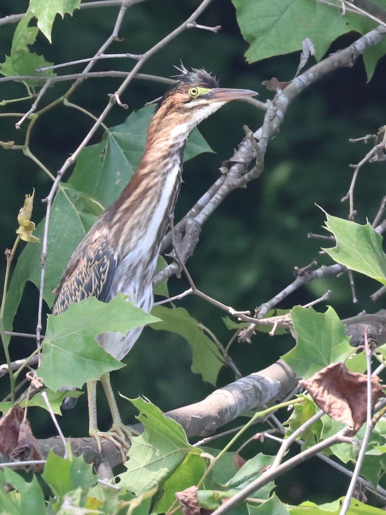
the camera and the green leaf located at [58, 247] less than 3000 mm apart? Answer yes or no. Yes.
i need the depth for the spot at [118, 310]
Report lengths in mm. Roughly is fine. Approximately 853 mm.
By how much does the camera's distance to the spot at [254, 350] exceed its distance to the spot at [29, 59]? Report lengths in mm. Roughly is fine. It's 365 mm deeper.
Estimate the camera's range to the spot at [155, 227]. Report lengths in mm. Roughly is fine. Its depth is about 1215 mm.
